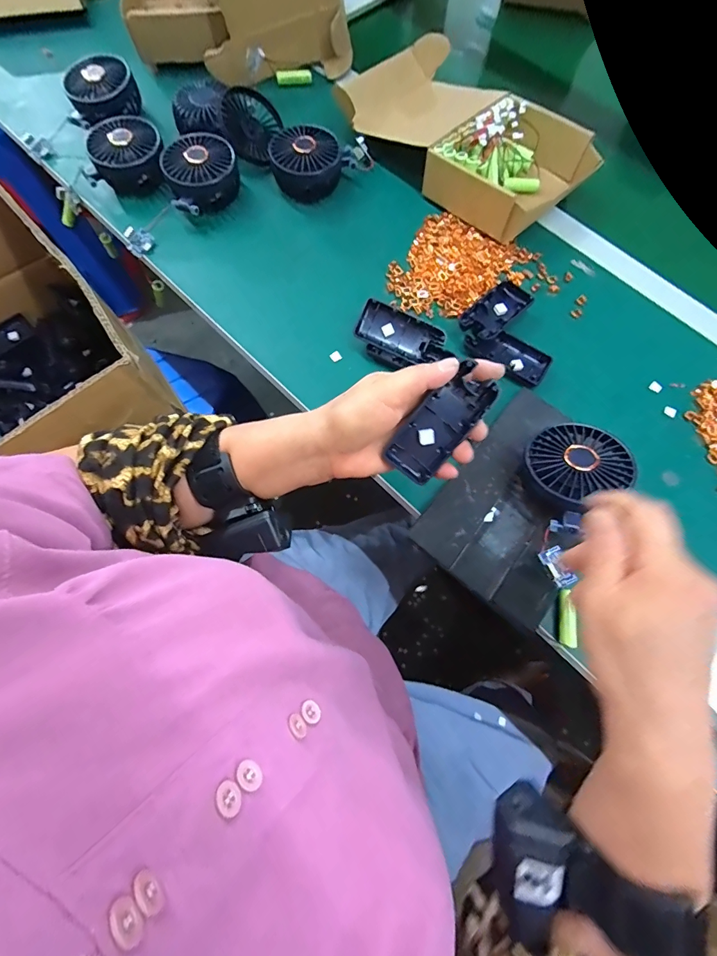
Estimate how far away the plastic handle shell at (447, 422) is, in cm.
30.1
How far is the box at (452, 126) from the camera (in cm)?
50.9
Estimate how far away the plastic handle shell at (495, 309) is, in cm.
44.7
